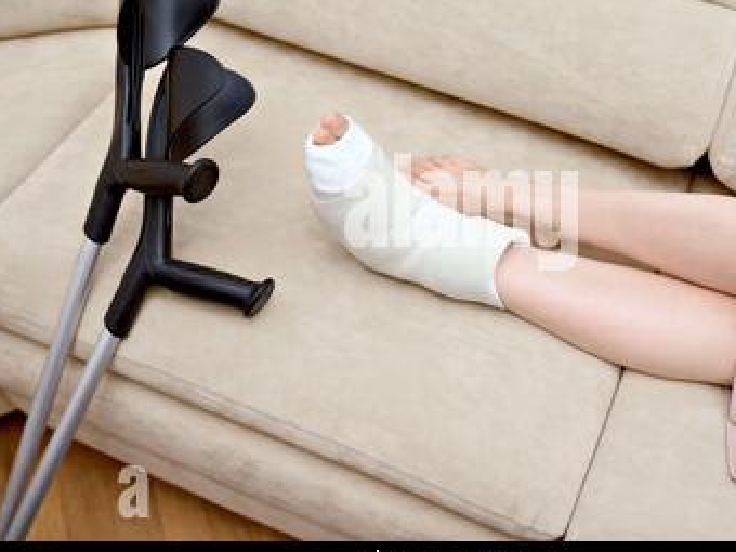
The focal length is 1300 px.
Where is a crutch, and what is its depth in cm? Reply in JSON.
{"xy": [120, 172], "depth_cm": 124.9}
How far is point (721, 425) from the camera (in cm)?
126.1
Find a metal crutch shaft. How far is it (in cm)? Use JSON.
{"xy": [46, 386], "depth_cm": 127.3}
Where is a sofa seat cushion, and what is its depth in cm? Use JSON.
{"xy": [674, 472], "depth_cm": 122.3}
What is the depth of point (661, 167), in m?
1.47
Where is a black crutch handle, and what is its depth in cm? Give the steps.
Location: (182, 284)
Opposite edges: (117, 291), (273, 284)
Apparent size = √((273 - 117)² + (291 - 284)²) = 156 px
True size ≈ 15.2 cm
Depth = focal length · true size / apparent size = 1300 · 15.2 / 156 = 126.7 cm
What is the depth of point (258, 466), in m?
1.26
